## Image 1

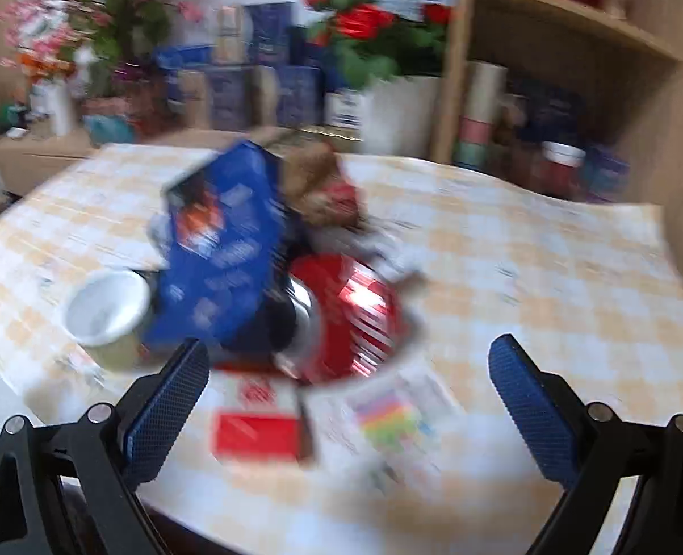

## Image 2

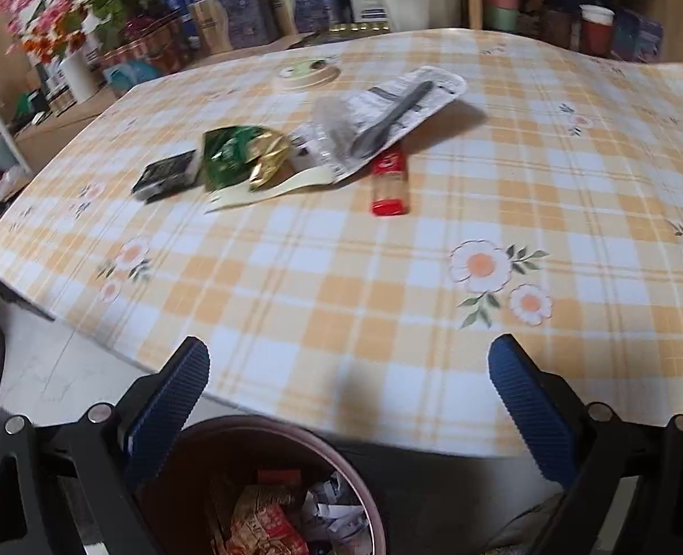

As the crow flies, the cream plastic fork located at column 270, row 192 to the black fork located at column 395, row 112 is 12.3 centimeters.
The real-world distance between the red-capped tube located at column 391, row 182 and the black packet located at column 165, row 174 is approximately 20.7 centimeters.
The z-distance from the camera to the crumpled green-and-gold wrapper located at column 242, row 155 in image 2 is 26.9 centimeters.
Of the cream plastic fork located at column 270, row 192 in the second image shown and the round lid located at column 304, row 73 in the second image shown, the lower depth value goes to the cream plastic fork.
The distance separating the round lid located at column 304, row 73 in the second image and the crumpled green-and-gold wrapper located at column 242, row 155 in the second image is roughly 20.0 centimeters.
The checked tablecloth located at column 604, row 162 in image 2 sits 23.3 centimeters from the camera.
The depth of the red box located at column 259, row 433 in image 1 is 20.9 centimeters.
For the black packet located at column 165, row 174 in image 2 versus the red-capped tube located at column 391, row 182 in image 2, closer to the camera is the red-capped tube.
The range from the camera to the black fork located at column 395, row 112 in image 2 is 26.4 centimeters.
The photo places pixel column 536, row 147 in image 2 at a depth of 25.7 centimeters.
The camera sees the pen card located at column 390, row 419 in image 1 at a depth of 24.5 centimeters.
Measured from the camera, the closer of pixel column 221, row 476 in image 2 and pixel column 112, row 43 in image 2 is pixel column 221, row 476 in image 2.
